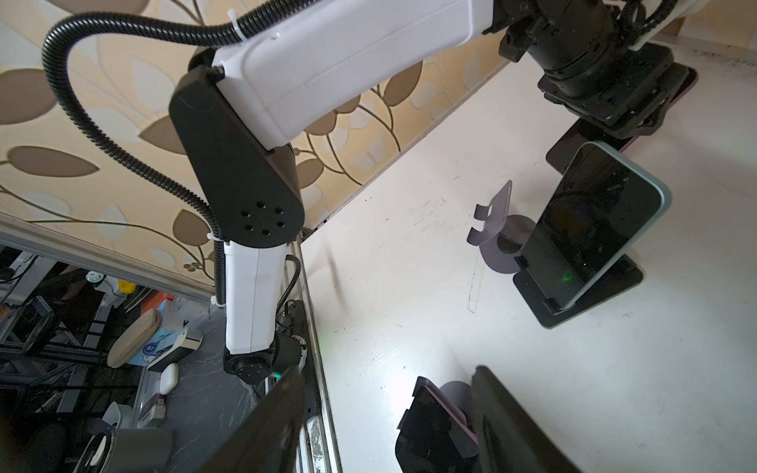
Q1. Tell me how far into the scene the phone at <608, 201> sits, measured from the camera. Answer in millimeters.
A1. Approximately 201 mm

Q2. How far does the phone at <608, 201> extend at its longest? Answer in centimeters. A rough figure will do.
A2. Approximately 14 cm

